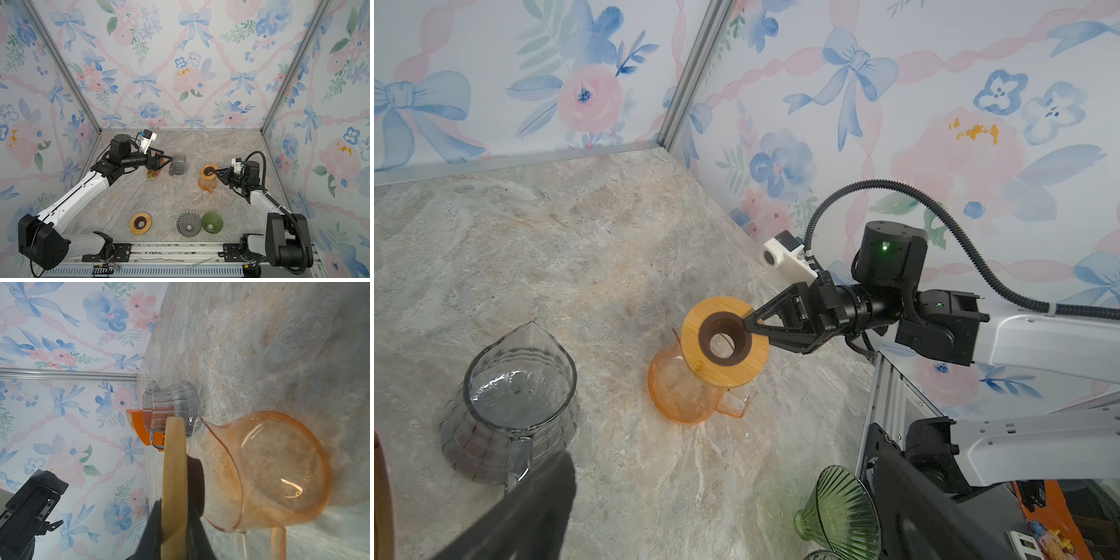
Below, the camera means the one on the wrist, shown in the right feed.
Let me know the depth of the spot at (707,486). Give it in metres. 0.367
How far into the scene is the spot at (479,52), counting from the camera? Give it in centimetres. 38.3
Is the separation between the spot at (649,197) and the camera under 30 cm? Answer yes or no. no
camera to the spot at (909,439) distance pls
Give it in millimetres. 478
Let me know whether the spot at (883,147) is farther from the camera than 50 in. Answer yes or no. no
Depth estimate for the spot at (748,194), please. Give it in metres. 0.783
